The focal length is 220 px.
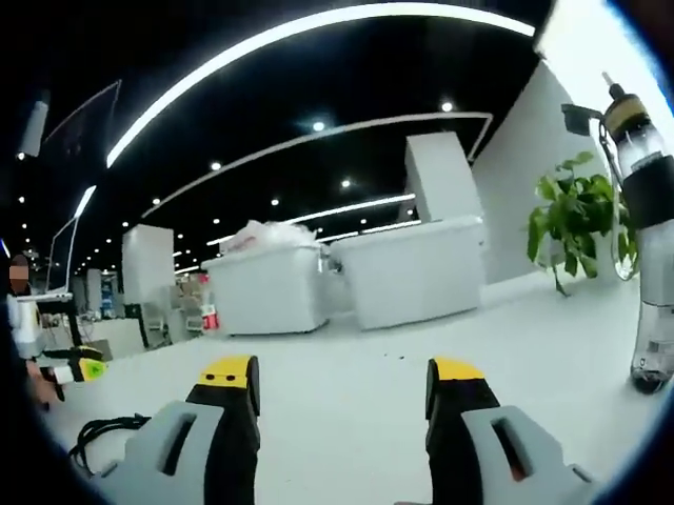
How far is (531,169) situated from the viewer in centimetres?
194.0

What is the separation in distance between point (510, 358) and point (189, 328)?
343.1 centimetres

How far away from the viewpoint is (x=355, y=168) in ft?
12.34

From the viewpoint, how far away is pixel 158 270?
3.15 meters

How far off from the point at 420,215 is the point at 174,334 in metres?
4.06

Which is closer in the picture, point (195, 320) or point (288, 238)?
point (288, 238)

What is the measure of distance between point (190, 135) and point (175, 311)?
8.166 ft

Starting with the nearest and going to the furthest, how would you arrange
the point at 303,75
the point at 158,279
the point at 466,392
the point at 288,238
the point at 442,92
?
the point at 466,392
the point at 288,238
the point at 303,75
the point at 442,92
the point at 158,279

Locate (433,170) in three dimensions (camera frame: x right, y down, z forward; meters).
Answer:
(1.077, -1.042, 2.522)

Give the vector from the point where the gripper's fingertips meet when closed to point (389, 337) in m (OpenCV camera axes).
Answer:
(0.080, 0.129, 0.334)

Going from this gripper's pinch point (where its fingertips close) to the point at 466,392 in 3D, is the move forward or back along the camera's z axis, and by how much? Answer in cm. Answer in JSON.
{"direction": "back", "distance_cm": 6.2}

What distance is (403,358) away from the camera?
32.5cm

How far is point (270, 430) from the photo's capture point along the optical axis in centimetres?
16.3

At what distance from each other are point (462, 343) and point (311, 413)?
0.26 m

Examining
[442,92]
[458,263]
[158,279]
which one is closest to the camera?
[458,263]

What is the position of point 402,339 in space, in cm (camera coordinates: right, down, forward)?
(11.3, 17.6, 42.5)

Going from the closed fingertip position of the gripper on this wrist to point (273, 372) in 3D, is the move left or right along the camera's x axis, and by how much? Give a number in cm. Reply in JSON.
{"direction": "left", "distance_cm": 13.9}

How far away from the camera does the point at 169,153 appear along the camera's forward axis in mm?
2100

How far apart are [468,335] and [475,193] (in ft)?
8.65

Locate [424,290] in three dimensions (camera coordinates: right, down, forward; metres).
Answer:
(0.187, 0.090, 0.512)

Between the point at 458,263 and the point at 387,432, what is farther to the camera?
the point at 458,263

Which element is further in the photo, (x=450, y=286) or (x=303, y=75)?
(x=303, y=75)

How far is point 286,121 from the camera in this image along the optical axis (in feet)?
7.69

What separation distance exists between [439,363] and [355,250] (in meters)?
0.44

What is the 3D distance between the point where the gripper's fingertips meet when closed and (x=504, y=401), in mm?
163

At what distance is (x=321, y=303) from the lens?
27.78 inches

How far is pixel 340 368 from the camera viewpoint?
0.33 m
